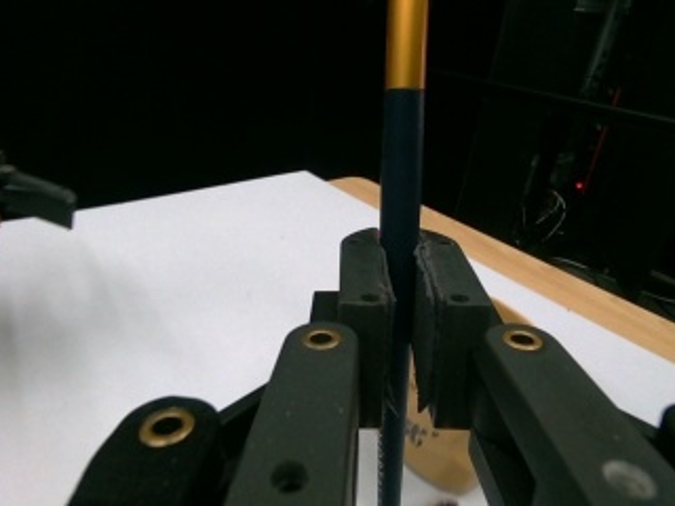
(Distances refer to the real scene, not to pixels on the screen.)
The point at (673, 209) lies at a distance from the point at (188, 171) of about 146 cm.
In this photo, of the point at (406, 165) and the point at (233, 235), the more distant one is the point at (233, 235).
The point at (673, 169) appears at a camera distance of 140 cm.
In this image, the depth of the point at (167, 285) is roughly 38 cm.
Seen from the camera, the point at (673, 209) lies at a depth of 140 cm.
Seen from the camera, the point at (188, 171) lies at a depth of 117 cm.
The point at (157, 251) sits 43 cm from the camera.
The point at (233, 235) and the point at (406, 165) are 40 cm apart.
